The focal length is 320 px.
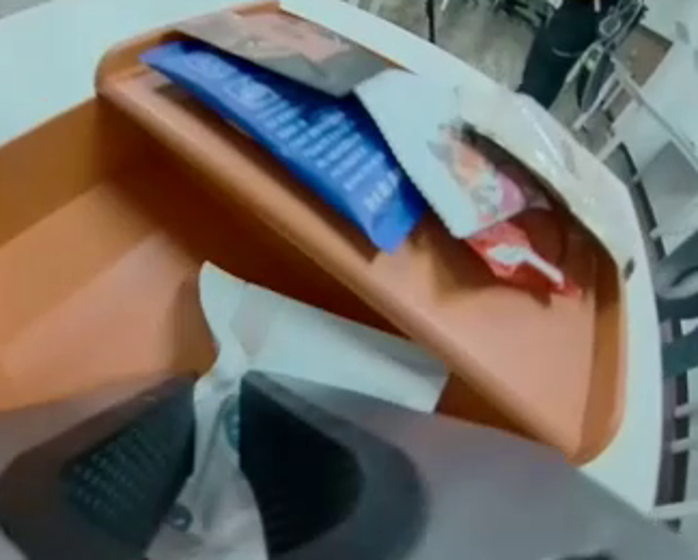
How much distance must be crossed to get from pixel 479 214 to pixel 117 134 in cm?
15.7

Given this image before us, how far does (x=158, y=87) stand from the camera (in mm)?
97

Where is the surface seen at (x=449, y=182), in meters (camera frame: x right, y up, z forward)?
(0.034, 0.031, 0.110)

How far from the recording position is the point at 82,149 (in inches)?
4.08

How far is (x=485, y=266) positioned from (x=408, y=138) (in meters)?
0.05

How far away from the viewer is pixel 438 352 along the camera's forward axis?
10.4cm

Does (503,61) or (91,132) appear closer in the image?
(91,132)

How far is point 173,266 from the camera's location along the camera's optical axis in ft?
0.44

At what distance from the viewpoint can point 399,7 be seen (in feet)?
9.35

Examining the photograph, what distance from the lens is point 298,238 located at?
99 millimetres

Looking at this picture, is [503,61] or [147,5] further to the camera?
[503,61]

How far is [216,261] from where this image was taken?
142 mm

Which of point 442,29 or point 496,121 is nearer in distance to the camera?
point 496,121

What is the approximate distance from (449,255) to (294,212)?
54mm

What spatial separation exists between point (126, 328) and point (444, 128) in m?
0.15

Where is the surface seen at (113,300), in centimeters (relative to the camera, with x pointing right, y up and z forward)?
(-9.8, -1.3, 11.5)

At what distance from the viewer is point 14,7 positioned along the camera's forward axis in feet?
3.11
